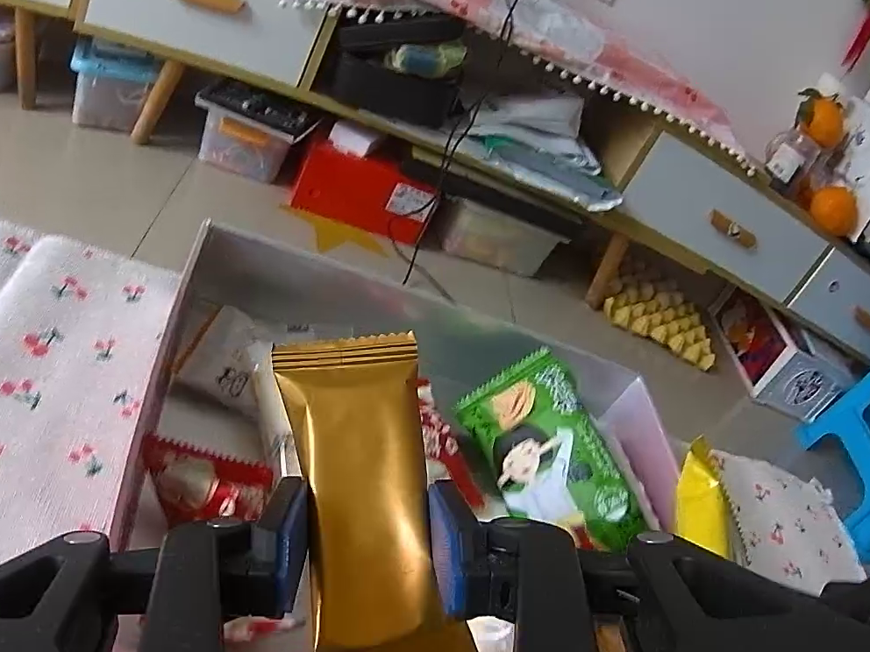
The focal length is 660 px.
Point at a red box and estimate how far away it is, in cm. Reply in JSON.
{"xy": [365, 187], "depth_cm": 101.1}
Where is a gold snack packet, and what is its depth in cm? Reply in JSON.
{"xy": [360, 485], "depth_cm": 14.8}
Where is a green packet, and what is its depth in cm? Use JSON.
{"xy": [549, 450], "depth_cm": 26.1}
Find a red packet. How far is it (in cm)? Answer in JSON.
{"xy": [198, 489], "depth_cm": 19.8}
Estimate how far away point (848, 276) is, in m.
1.055
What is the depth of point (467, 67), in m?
1.016
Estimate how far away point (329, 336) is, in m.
0.308
